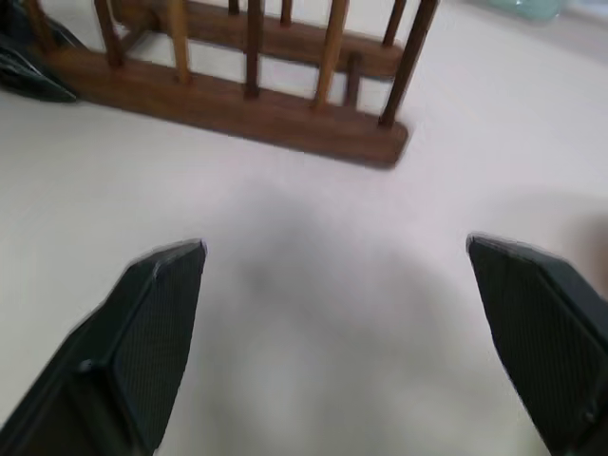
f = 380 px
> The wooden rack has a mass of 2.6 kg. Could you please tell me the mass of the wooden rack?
2.6 kg
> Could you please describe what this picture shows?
A wooden rack with upright pegs stands on a pale surface, with two dark gripper fingers in the foreground and a few partly visible objects near the edges.
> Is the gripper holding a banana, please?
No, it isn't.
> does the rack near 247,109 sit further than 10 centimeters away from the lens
yes
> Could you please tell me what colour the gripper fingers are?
The gripper fingers are black.
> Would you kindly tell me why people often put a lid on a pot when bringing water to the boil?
A lid keeps heat in, so the water boils faster.
